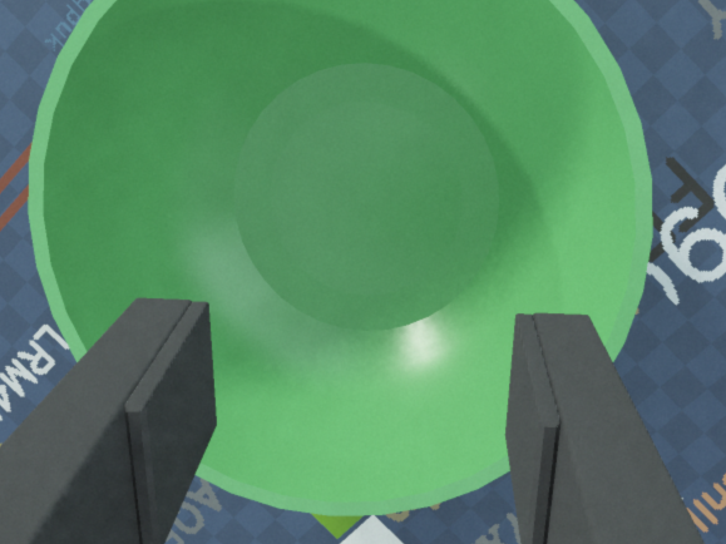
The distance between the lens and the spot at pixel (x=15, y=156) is 212 millimeters.
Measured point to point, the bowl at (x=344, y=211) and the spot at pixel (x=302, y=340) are 32 millimeters apart.
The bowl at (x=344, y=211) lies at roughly 198 millimeters from the camera.
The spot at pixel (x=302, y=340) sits 200 millimeters from the camera.
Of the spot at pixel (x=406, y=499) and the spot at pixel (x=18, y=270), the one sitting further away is the spot at pixel (x=18, y=270).
